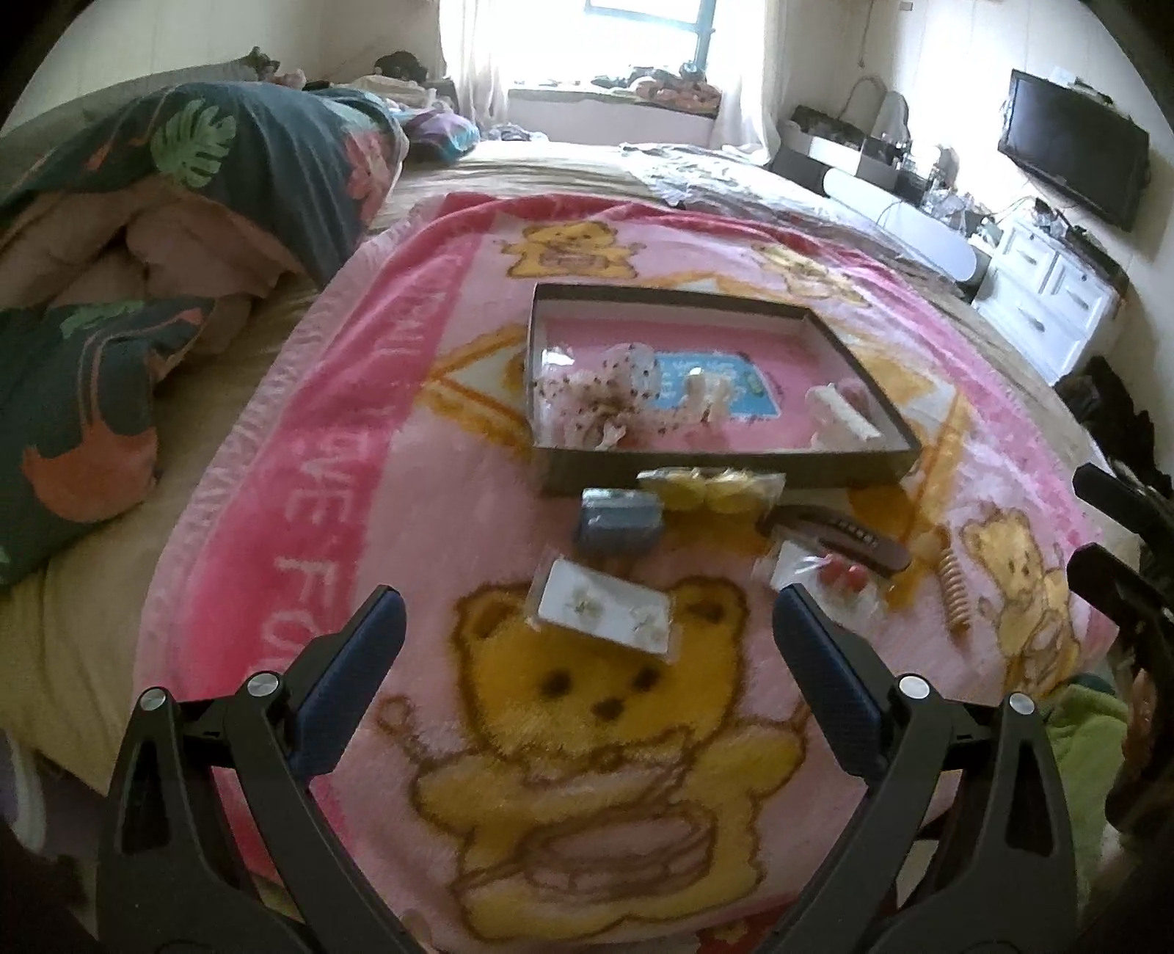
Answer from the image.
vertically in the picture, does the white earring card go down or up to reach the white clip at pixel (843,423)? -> up
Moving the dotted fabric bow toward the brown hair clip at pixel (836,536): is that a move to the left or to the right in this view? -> right
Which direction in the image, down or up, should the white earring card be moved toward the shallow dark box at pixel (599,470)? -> up
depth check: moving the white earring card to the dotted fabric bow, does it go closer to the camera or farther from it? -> farther
